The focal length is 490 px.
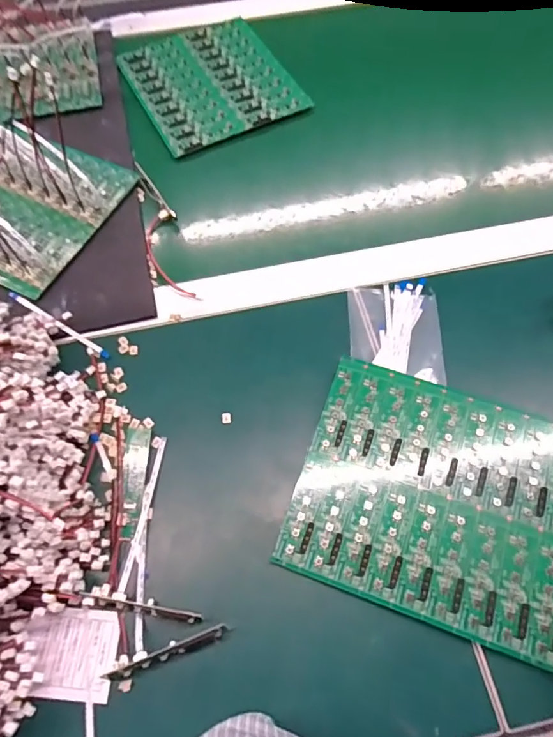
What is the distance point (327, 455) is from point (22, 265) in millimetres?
327

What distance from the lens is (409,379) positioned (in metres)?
0.407

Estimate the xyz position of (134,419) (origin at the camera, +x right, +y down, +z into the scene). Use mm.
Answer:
(-118, 42, 406)

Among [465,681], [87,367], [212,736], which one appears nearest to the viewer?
[212,736]

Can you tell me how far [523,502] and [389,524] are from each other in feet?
0.331

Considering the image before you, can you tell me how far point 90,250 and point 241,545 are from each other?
30.7cm

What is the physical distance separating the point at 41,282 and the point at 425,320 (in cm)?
35.1

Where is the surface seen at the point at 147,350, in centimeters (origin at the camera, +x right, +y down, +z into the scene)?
(-11.4, -1.6, 43.5)

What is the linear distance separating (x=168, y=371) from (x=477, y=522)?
0.894ft

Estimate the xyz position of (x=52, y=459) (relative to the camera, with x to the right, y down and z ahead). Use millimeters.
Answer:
(-163, 66, 356)

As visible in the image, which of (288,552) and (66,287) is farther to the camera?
(66,287)

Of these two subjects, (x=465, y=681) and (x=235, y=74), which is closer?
(x=465, y=681)

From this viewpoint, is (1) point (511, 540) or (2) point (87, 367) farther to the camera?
(2) point (87, 367)

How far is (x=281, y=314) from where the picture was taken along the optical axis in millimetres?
441

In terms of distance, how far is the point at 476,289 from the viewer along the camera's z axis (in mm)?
453

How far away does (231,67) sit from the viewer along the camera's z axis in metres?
0.583

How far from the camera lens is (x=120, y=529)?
0.364m

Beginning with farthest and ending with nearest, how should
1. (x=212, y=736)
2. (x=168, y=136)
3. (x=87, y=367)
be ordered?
(x=168, y=136)
(x=87, y=367)
(x=212, y=736)

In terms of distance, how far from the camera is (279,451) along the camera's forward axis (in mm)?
400

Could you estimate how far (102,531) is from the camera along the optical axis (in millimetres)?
367

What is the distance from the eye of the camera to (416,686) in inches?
12.71

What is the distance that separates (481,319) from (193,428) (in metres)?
0.274

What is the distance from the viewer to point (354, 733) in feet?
1.024
